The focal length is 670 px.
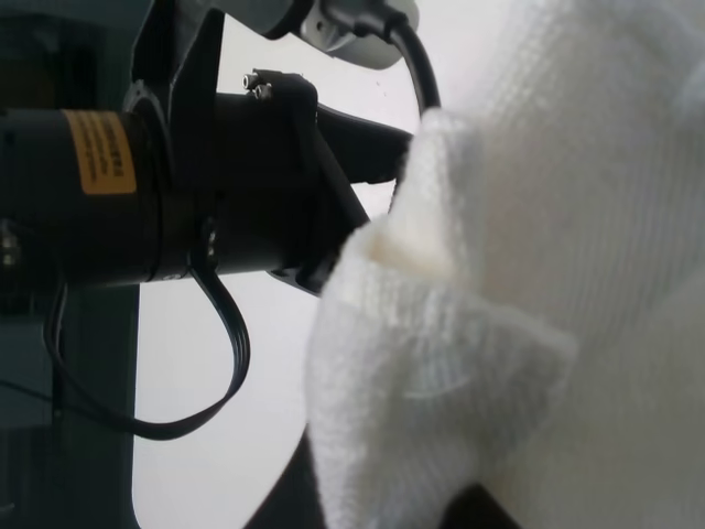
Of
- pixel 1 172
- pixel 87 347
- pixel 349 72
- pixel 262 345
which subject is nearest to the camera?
pixel 1 172

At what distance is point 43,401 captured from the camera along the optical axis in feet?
6.934

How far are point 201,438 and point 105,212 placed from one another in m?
0.381

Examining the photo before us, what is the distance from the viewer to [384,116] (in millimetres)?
328

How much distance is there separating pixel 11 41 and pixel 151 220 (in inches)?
85.65

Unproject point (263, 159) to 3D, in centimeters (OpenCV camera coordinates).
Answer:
(-2.9, -3.4, 21.3)

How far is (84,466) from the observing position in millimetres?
2178

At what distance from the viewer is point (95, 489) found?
7.197 ft

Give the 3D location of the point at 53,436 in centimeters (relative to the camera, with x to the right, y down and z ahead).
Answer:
(-94.7, 53.2, 212.8)

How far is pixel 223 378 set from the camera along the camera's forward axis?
0.508 m

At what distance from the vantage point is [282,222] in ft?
0.724

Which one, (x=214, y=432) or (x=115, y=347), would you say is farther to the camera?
(x=115, y=347)

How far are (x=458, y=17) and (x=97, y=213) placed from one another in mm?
173

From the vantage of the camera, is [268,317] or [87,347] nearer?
[268,317]

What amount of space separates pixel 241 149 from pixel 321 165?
27mm

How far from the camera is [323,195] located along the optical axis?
0.223 metres

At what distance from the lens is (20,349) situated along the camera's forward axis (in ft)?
6.784
